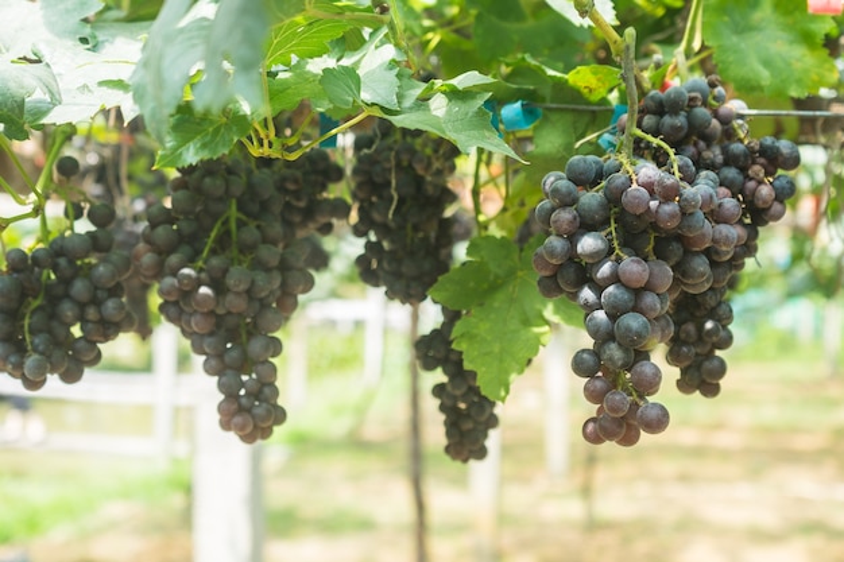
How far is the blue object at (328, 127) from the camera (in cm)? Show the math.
Endpoints: (323, 113), (323, 148)
Real size: about 5.0 cm
Size in the image = 148 - 113 = 35 px
Focal length: about 880 px
Distance from the camera = focal length * real size / size in the image = 880 * 5.0 / 35 = 125.7 cm
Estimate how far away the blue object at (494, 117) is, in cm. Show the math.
Endpoints: (487, 100), (500, 133)
Real size: about 4.5 cm
Size in the image = sqrt((500 - 487)^2 + (133 - 100)^2) = 35 px
Distance from the camera = focal length * real size / size in the image = 880 * 4.5 / 35 = 113.1 cm
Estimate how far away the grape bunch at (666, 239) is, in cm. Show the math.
Endpoints: (719, 85), (585, 438)
Real size: about 36.9 cm
Size in the image = sqrt((719 - 585)^2 + (438 - 85)^2) = 378 px
Distance from the camera = focal length * real size / size in the image = 880 * 36.9 / 378 = 85.9 cm
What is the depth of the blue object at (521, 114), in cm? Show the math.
Endpoints: (500, 115), (541, 115)
Real size: about 5.2 cm
Size in the image = 541 - 500 = 41 px
Distance from the camera = focal length * real size / size in the image = 880 * 5.2 / 41 = 111.6 cm
